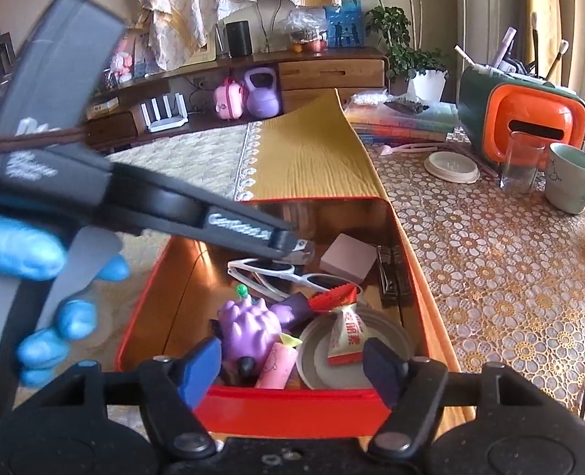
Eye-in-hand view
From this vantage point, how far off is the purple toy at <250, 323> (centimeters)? 20.1
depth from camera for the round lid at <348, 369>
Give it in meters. 0.196
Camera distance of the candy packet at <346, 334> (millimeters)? 199
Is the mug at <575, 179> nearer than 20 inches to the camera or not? yes
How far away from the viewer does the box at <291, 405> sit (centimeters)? 15.6
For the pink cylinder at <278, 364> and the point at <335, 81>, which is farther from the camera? point at <335, 81>
